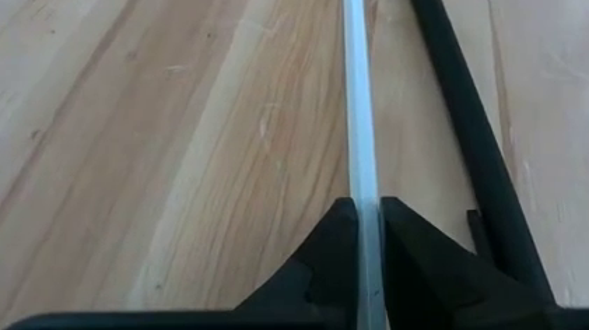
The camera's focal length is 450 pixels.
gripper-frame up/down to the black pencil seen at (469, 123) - Up 2.6 centimetres.
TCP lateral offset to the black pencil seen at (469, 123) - Right 2.1 centimetres.
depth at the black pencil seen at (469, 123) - 9.7 centimetres.
